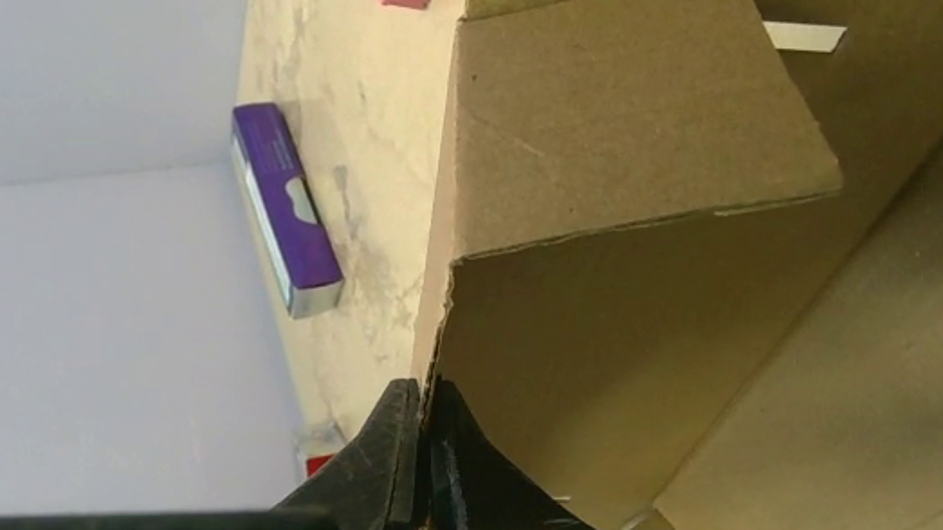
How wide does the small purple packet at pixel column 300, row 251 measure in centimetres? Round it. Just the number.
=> 5
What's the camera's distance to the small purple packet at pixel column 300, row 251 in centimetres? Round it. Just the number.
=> 56
